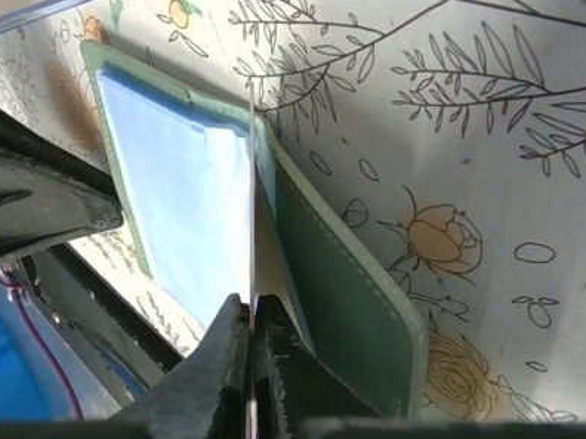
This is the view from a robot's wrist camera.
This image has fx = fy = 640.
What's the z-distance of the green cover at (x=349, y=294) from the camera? About 14.9 cm.
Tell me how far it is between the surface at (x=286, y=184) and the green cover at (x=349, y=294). Roughly 3.1 cm in a straight line.
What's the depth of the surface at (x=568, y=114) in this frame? I'd estimate 10.2 cm.
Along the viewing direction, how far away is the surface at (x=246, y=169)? Its depth is about 16.4 cm.
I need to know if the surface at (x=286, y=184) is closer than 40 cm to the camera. Yes.
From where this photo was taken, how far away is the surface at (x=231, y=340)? Depth: 10.9 cm.
